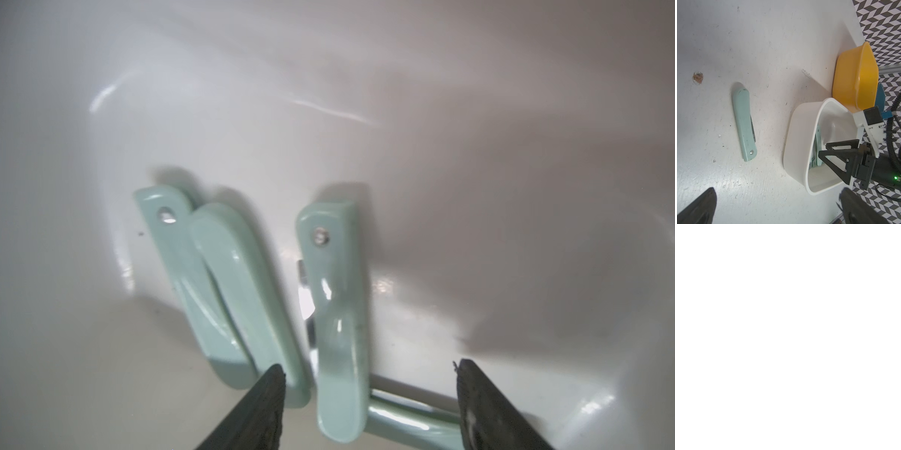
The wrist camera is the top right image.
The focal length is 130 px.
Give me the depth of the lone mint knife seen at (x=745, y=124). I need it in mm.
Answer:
~171 millimetres.
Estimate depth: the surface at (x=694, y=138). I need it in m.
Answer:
~0.129 metres.
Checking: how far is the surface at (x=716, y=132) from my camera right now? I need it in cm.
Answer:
~14.9 centimetres.
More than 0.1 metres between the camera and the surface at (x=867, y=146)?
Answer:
Yes.
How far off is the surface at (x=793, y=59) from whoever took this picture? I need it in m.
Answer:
~0.258 metres.
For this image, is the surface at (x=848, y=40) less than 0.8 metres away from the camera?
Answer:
Yes.
